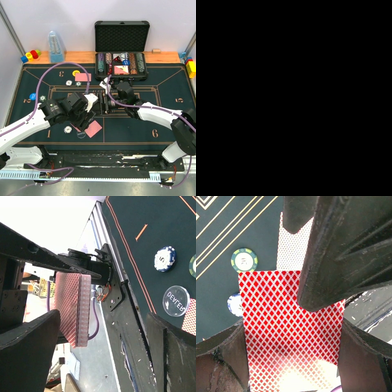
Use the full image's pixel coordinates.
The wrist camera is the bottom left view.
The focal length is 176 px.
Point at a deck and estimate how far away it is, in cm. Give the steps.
Position in the image: (72, 310)
Endpoints: (69, 343), (74, 273)
Span in the image = √((74 − 69)² + (343 − 273)²) = 70 px
Actual span ≈ 6.2 cm
Depth = focal length × actual span ÷ span in the image = 176 × 6.2 ÷ 70 = 15.6 cm
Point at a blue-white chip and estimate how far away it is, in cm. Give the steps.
Position in the image: (164, 258)
Endpoints: (165, 246), (165, 271)
Span in the image = 271 − 246 = 25 px
Actual span ≈ 4.4 cm
Depth = focal length × actual span ÷ span in the image = 176 × 4.4 ÷ 25 = 31.0 cm
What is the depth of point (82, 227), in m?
0.705
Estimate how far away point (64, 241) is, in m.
0.746
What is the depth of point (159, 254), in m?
0.310
